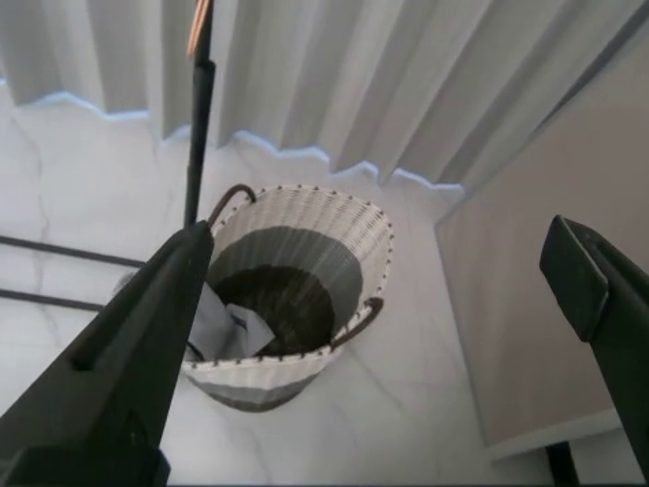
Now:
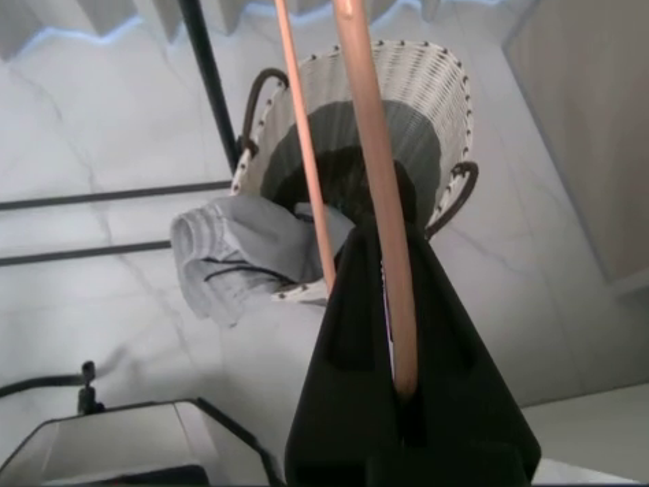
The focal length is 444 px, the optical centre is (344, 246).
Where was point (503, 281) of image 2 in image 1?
[394, 422]
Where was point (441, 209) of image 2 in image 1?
[347, 328]
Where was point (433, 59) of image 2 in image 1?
[372, 216]
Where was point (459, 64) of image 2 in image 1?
[389, 225]
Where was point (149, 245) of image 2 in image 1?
[75, 303]
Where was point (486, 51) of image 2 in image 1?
[421, 224]
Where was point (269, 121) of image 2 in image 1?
[229, 223]
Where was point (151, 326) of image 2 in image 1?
hidden
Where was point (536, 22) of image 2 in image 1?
[462, 214]
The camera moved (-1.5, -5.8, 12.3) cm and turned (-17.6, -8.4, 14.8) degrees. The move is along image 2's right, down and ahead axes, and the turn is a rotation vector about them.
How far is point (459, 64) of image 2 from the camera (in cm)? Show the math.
Match in image 1: (389, 225)
Lens distortion: small
With the camera's turn undone = (389, 225) rotated by (17.6, 8.4, -14.8) degrees = (435, 59)
Shift in x = 435 - 459 = -24 px
Pixels from centre = 435 - 344 = 91 px
Depth = (focal length × move right - pixels from centre × move ahead) / shift = (444 × (-1.5) - 91 × 12.3) / (-24) = (-666 - 1119.3) / (-24) = -1785.3 / (-24) = 74.4 cm
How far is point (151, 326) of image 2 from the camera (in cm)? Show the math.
Match in image 1: hidden, so can't triangulate
Depth by eye ≈ 100.6 cm
